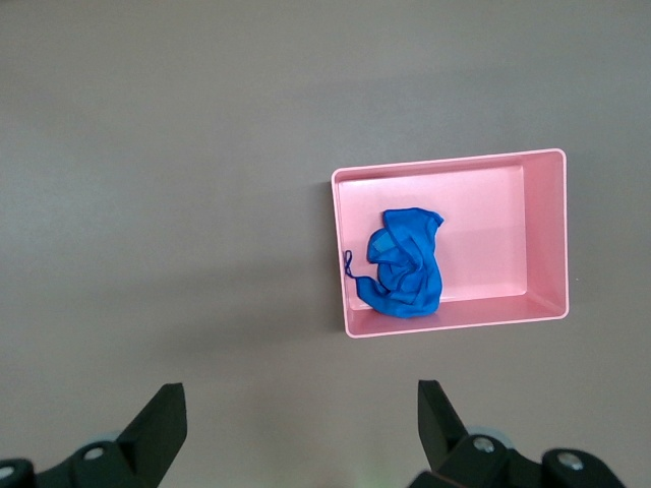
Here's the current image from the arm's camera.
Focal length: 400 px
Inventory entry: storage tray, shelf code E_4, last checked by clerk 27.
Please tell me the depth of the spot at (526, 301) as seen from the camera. Looks like 634 millimeters.
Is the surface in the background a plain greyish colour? Yes, plain grey.
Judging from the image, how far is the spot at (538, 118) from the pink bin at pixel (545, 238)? Close to 195 millimeters.
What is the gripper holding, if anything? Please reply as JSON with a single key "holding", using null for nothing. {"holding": null}
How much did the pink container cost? Can't tell from the photo.
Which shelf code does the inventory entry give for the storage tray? E_4
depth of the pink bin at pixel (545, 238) Around 591 millimeters.
